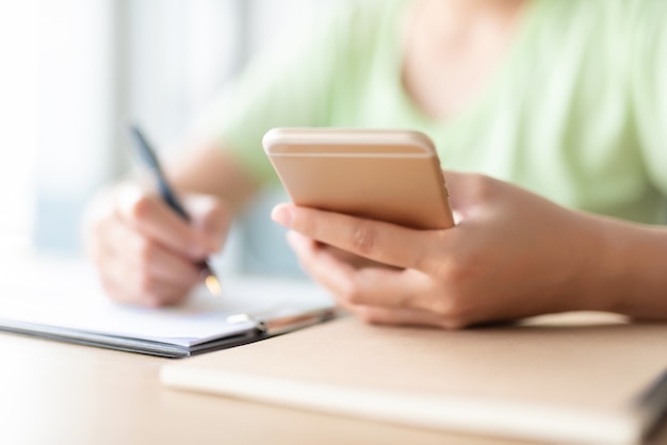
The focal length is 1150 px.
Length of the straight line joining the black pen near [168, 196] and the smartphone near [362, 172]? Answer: Straight line: 7.6 in.
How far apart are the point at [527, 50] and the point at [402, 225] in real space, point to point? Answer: That's roughly 11.8 in.
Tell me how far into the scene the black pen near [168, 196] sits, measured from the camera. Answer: It's roughly 23.9 in from the lens.
